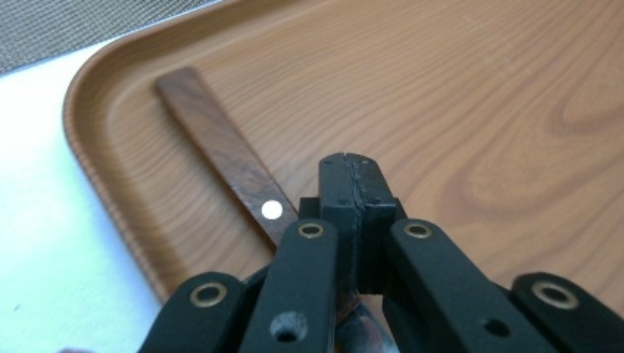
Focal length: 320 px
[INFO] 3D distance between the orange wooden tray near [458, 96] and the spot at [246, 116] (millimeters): 95
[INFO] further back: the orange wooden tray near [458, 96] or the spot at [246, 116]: orange wooden tray near [458, 96]
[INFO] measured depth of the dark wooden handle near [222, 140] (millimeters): 112
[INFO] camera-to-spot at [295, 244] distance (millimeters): 67
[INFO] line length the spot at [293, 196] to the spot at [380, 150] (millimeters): 40
